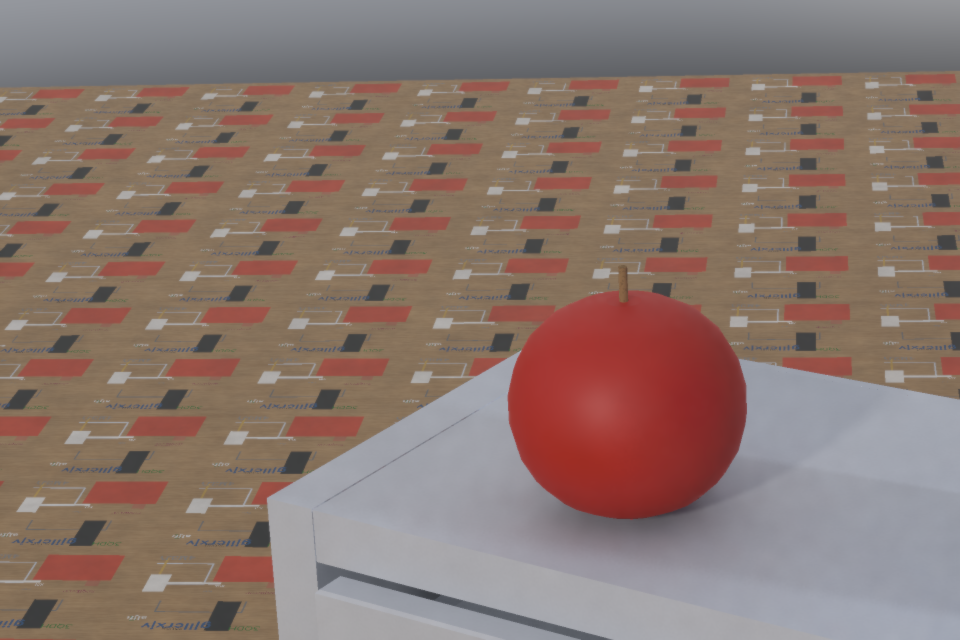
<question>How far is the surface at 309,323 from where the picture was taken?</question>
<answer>4.0m</answer>
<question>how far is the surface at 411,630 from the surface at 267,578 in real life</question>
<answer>2.4m</answer>
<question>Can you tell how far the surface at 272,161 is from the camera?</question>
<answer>4.8m</answer>
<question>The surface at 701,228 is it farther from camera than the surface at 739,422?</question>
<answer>Yes</answer>
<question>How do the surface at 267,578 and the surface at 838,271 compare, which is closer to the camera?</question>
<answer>The surface at 267,578</answer>
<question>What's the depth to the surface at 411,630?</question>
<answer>0.7m</answer>
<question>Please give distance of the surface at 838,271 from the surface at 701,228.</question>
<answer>0.3m</answer>
